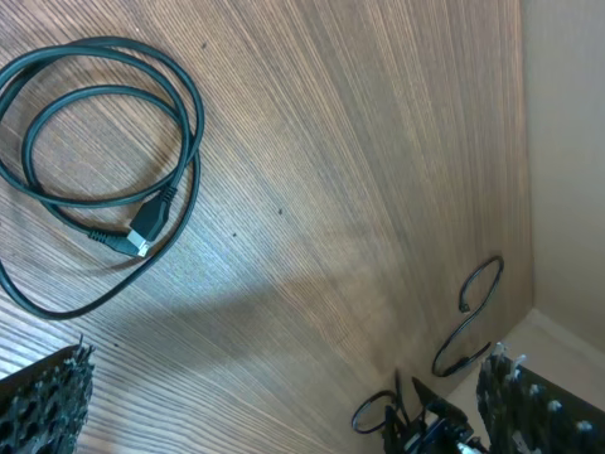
Is pixel (332, 201) at a shallower depth than pixel (10, 305)? Return JSON.
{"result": false}
Find which of pixel (282, 212) and pixel (528, 168) lies farther from the camera. Return JSON.
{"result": "pixel (528, 168)"}
Which has more distance from the camera: pixel (383, 233) or pixel (429, 20)? Return JSON.
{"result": "pixel (383, 233)"}
So how far away from us is pixel (109, 197) in this picture, in cm? Return JSON.
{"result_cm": 28.5}
How far is it from pixel (429, 20) over to pixel (109, 197), in cm? Return JSON.
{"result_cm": 31.4}
